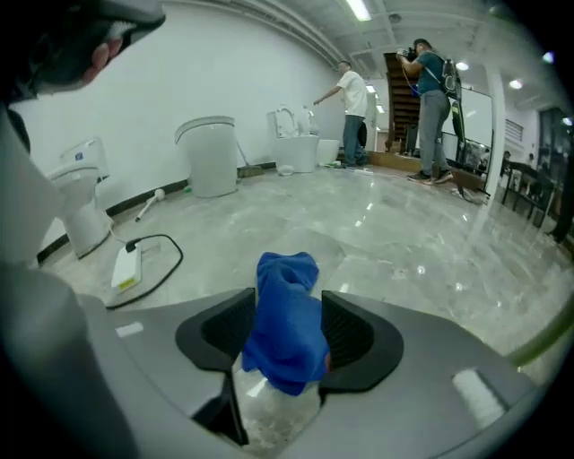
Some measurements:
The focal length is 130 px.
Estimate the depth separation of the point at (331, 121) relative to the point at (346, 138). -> around 78cm
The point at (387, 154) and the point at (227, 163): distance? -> around 254cm
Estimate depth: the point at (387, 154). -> around 188cm
